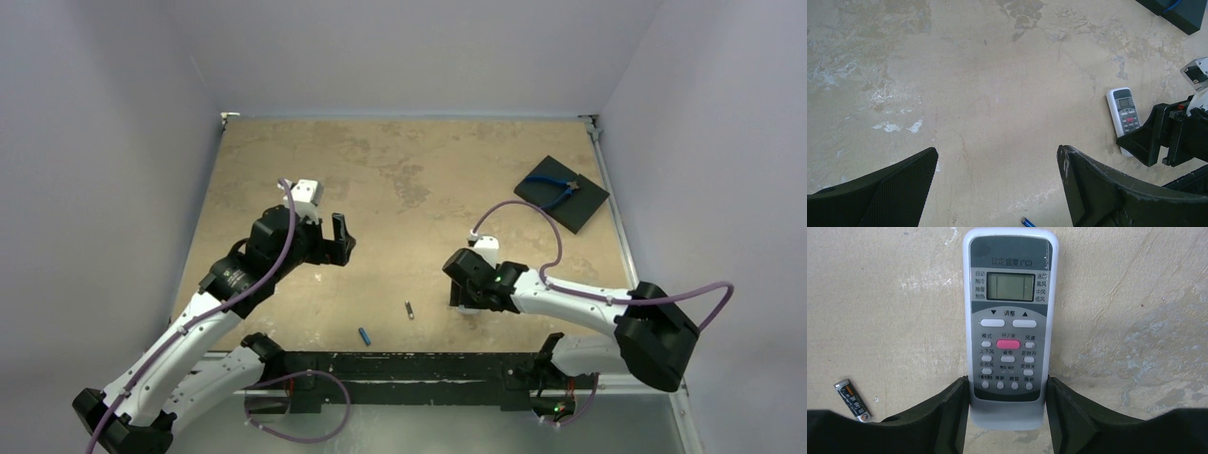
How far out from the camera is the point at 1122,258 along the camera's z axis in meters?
0.133

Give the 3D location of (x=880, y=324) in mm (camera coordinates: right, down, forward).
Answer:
(-101, -14, 158)

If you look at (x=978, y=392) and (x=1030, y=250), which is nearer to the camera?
(x=1030, y=250)

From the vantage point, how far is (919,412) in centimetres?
8.1

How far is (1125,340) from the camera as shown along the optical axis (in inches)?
5.88

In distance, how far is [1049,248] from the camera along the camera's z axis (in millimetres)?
112

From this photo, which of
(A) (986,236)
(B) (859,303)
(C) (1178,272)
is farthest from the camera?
(B) (859,303)

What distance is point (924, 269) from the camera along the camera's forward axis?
14.3 cm

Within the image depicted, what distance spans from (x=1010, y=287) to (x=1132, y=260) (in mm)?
84

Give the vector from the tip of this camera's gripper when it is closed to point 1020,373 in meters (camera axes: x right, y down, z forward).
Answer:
(0.008, -0.006, -0.016)

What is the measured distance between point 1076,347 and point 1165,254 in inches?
3.21

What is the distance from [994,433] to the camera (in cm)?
18.2

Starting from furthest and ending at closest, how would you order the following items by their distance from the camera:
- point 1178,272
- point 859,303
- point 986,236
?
point 859,303 → point 1178,272 → point 986,236

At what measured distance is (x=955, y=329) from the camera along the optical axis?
15.5 centimetres

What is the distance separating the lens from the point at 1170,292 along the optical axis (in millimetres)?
137

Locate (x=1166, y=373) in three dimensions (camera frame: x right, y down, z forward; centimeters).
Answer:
(11.8, 2.3, 15.5)

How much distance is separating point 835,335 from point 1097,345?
20.5 cm

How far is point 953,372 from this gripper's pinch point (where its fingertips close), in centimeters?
4.9

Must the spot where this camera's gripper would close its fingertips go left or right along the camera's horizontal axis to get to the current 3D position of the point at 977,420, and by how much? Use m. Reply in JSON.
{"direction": "left", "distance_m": 0.022}

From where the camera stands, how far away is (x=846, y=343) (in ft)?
0.540

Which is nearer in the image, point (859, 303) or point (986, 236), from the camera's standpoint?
point (986, 236)

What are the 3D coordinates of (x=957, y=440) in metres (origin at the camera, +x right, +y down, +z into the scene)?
(-0.028, 0.050, 0.106)

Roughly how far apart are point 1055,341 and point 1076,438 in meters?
0.084

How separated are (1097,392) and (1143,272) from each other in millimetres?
93

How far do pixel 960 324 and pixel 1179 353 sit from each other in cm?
16.4

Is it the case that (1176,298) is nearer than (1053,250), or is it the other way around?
(1053,250)

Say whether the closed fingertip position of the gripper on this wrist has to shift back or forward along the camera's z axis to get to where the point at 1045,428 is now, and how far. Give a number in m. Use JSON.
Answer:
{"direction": "forward", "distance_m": 0.028}
